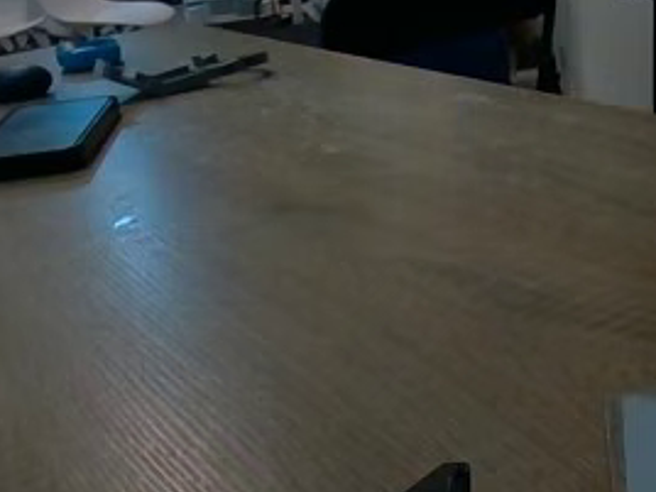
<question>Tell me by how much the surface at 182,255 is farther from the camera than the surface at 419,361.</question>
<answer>The surface at 182,255 sits deeper in the scene than the surface at 419,361, by 14.0 centimeters.</answer>
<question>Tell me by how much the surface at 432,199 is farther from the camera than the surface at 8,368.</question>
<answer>The surface at 432,199 sits deeper in the scene than the surface at 8,368, by 13.2 centimeters.</answer>
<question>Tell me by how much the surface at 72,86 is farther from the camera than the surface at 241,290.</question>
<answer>The surface at 72,86 sits deeper in the scene than the surface at 241,290, by 52.0 centimeters.</answer>
